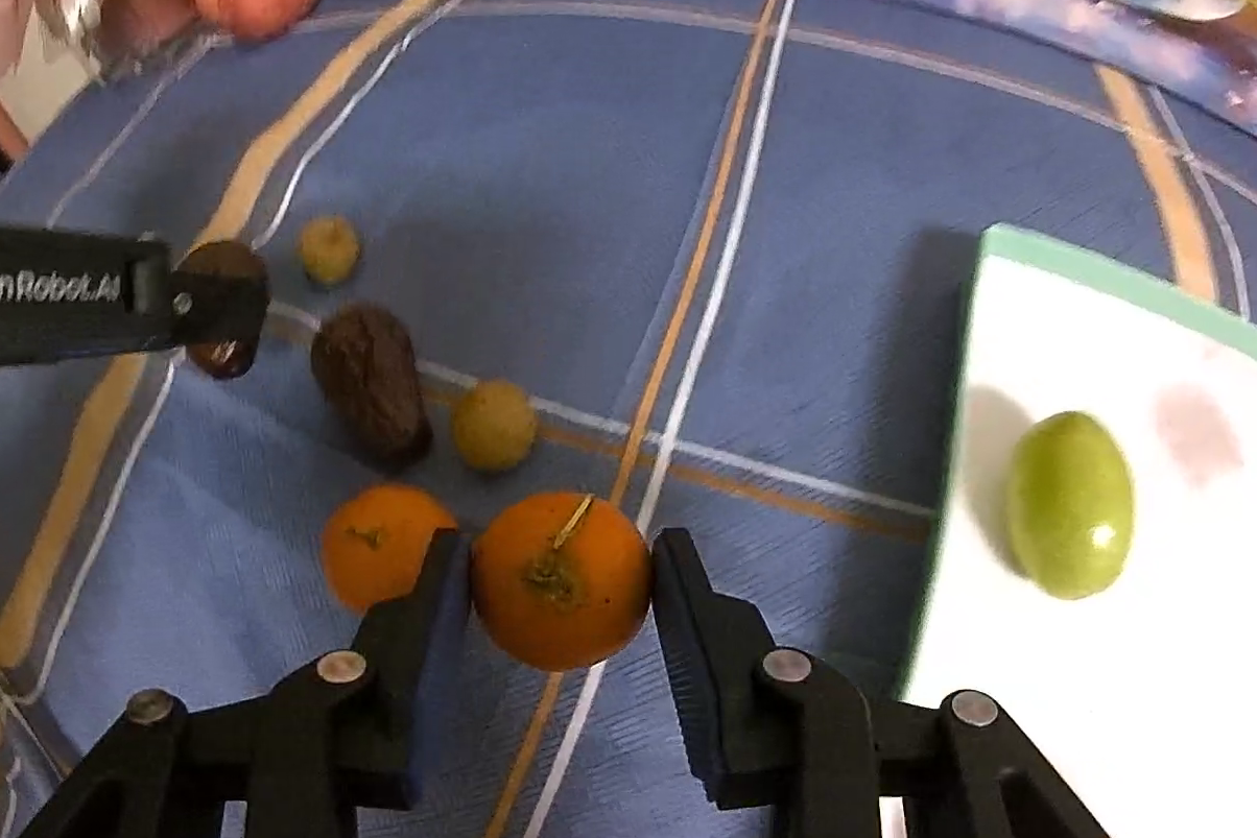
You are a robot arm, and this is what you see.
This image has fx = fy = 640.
Operator: In a horizontally flipped copy of this photo, is the green fruit at (1070, 482) to the left or right of the dark wrinkled fruit at (362, 359)?
Robot: left
Operator: So that the arms' paths don't cross, which object should the right-hand arm in the image handle, the green fruit at (1070, 482) or the dark wrinkled fruit at (362, 359)?
Robot: the green fruit
Operator: If the green fruit at (1070, 482) were perfectly sharp in this shot, would any blur on the dark wrinkled fruit at (362, 359) come from it being behind the focus or in front of the focus?
Robot: behind the focus
